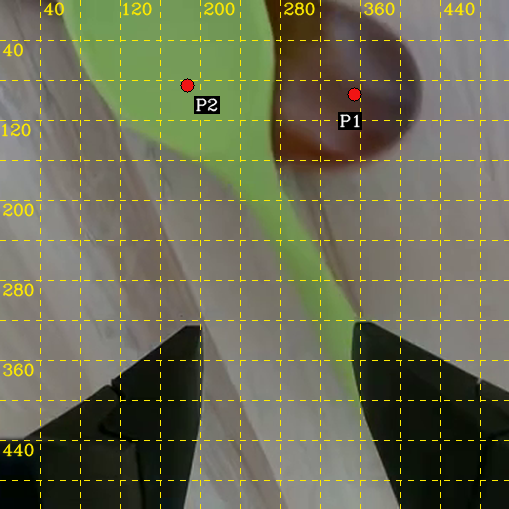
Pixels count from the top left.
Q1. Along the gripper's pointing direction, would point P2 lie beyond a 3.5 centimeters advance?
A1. No

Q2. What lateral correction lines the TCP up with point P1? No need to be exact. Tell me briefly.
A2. Should be 2 centimeters to the right.

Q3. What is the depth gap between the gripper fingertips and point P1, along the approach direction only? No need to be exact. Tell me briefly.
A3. Close to 3 centimeters.

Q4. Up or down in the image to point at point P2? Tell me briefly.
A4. Move the hand up.

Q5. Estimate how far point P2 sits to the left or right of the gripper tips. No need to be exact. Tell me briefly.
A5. Something like 2 centimeters to the left.

